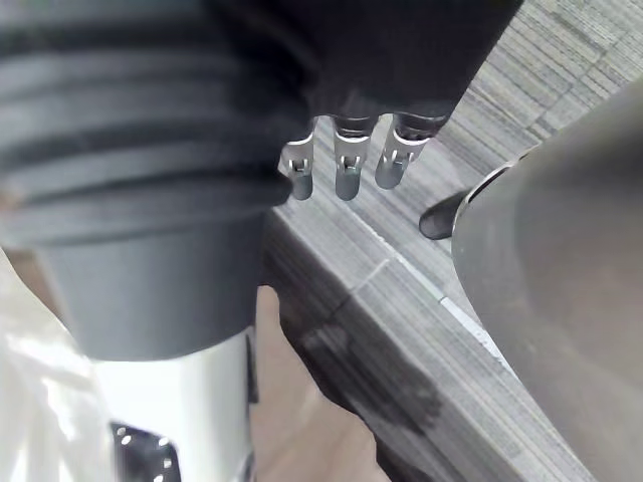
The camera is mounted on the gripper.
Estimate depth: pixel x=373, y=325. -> 633 mm
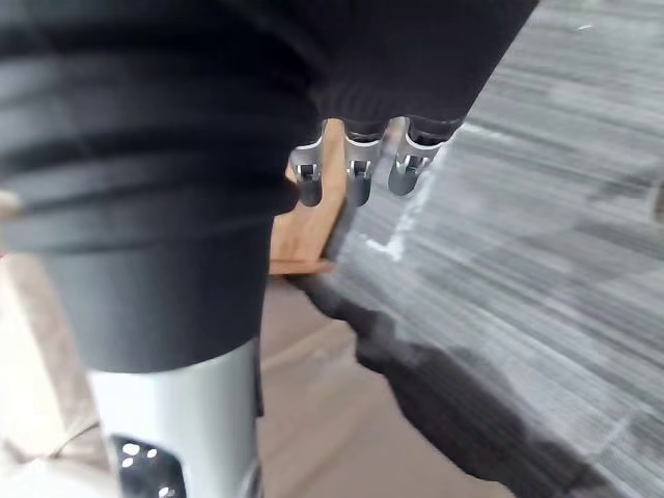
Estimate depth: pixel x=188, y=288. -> 53 mm
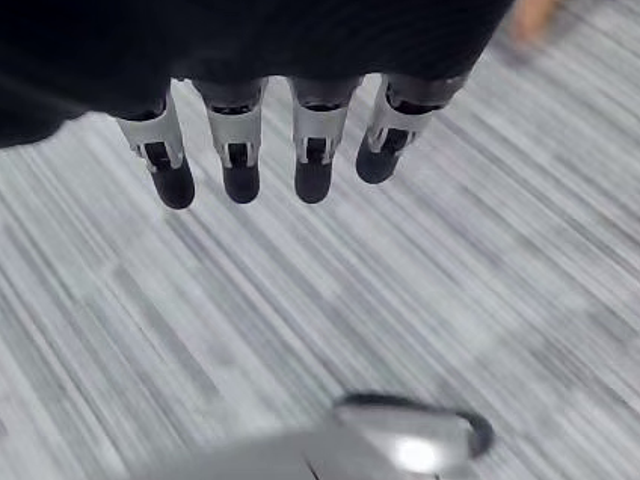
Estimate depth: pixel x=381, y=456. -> 257 mm
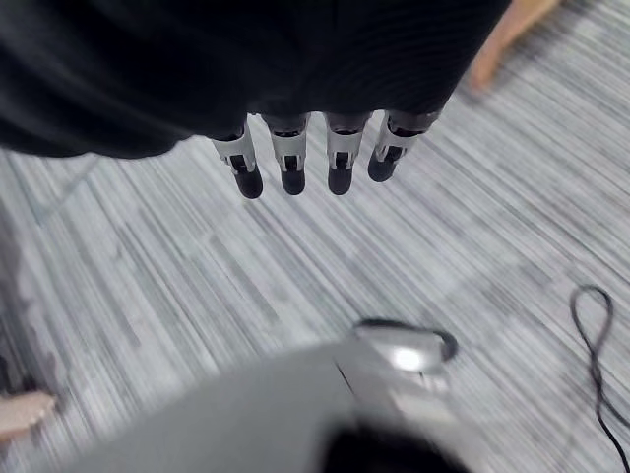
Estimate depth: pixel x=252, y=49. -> 54 mm
